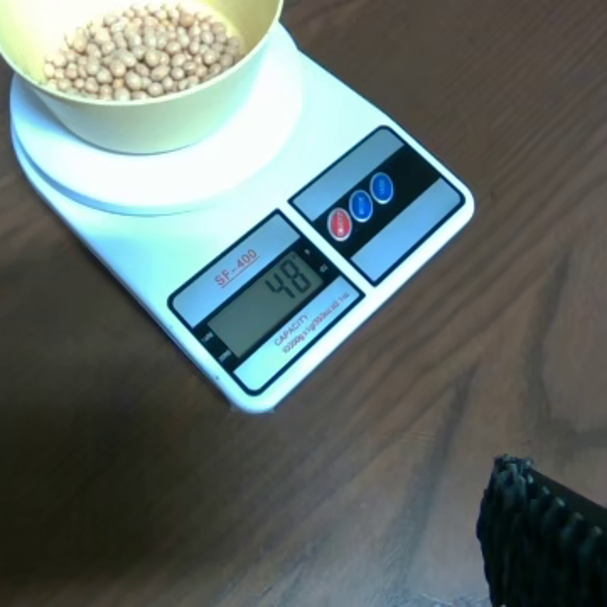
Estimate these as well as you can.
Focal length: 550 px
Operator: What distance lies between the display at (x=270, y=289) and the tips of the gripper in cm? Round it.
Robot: ~15cm.
